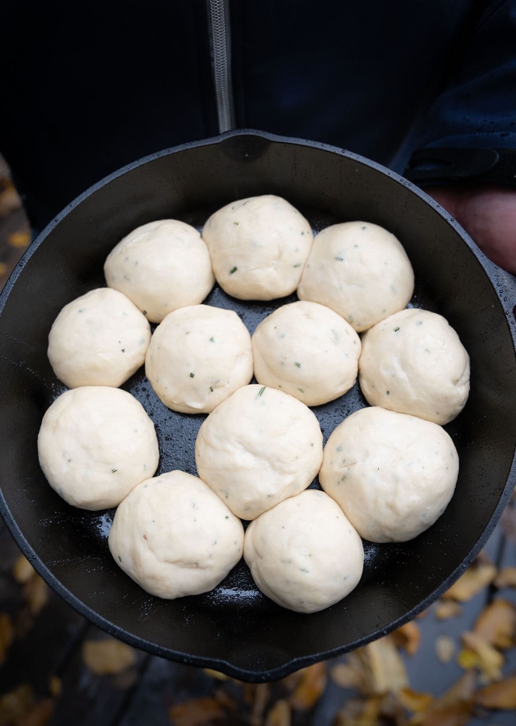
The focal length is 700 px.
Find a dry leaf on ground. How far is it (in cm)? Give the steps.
Location: (471, 581)
Edges: (445, 598), (493, 565)
Apparent size = √((493 - 445)² + (598 - 565)²) = 58 px
Actual size ≈ 7.3 cm
Depth = focal length × actual size / apparent size = 700 × 7.3 / 58 = 88.1 cm
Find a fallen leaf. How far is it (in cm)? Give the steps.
Location: (381, 667)
Edges: (374, 641), (388, 692)
Apparent size = √((388 - 374)² + (692 - 641)²) = 53 px
Actual size ≈ 6.3 cm
Depth = focal length × actual size / apparent size = 700 × 6.3 / 53 = 83.2 cm
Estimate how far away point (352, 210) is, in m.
0.731
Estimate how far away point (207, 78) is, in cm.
66.3
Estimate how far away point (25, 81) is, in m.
0.670
